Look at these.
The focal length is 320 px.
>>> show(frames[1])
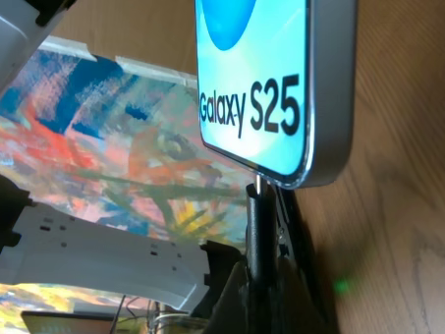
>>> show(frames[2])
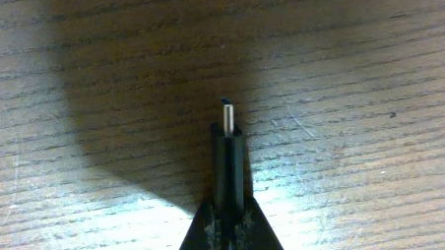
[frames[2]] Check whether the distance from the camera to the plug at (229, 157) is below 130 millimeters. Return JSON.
{"answer": true}
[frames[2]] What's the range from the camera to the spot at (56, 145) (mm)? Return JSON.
{"answer_mm": 82}
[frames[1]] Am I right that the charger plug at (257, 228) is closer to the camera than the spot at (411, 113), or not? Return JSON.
{"answer": true}
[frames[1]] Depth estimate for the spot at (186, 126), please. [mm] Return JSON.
{"answer_mm": 936}
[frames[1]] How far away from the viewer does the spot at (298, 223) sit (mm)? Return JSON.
{"answer_mm": 483}
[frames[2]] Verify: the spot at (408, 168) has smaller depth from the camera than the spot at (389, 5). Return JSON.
{"answer": false}
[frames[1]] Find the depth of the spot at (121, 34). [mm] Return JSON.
{"answer_mm": 731}
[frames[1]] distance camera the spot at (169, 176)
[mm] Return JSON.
{"answer_mm": 1092}
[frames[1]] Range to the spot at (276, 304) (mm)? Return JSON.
{"answer_mm": 80}
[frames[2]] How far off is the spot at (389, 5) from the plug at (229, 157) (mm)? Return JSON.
{"answer_mm": 53}
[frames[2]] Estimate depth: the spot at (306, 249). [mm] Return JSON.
{"answer_mm": 109}
